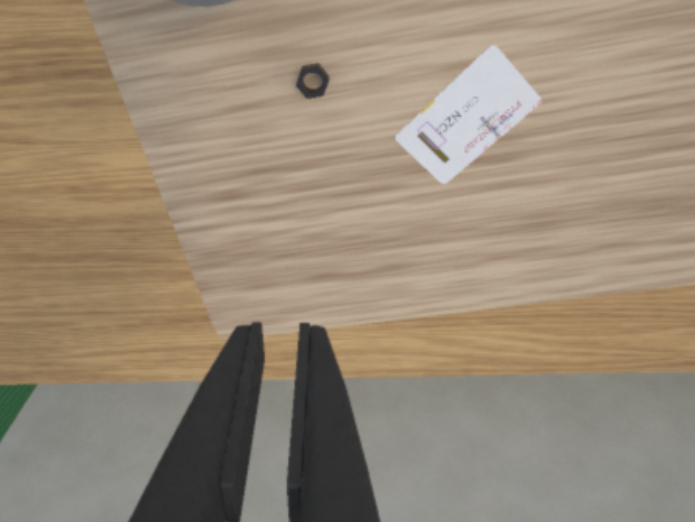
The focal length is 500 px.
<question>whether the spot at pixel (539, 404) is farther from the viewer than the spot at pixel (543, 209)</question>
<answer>yes</answer>
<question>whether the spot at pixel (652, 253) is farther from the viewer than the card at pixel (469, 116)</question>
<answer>yes</answer>
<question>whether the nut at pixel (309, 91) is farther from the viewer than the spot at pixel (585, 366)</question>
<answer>no</answer>
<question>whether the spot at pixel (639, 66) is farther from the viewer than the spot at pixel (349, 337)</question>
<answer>no</answer>
